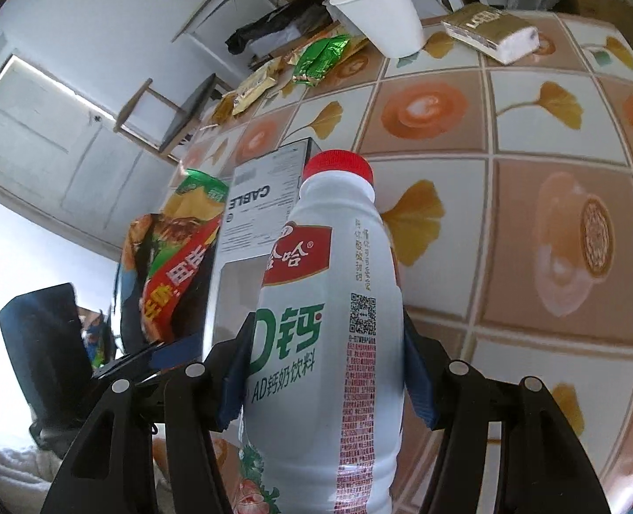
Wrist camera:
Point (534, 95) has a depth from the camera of 114 mm.
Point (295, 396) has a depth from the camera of 71 mm.
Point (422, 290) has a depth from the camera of 128 mm.
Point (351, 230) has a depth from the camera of 98 mm.
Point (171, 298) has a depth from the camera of 202 mm.
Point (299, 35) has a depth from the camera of 875 mm.
